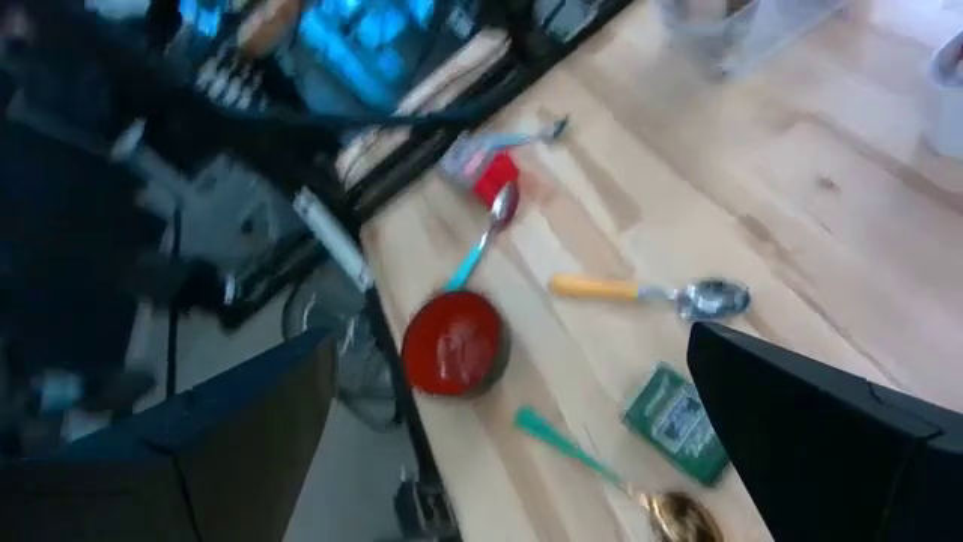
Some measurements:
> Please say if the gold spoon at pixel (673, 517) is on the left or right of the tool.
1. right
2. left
1. right
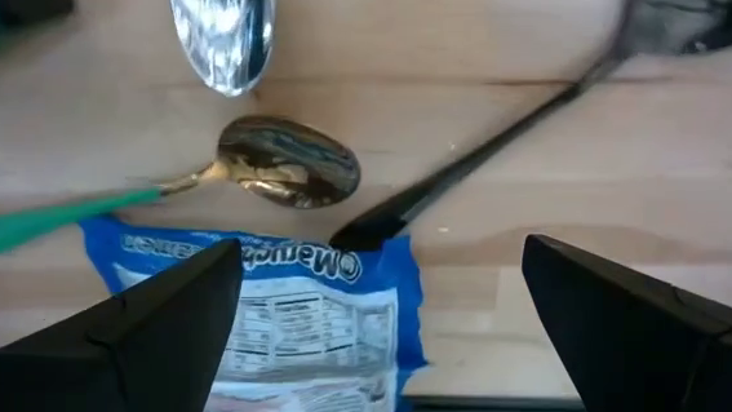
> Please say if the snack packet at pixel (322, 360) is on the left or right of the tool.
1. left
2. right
1. left
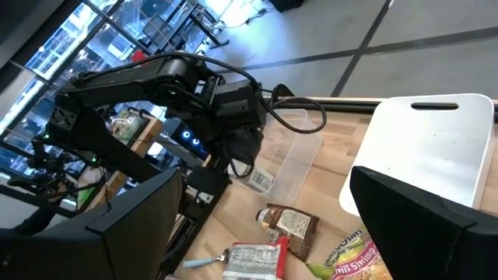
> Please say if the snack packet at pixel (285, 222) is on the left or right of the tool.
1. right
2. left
1. right
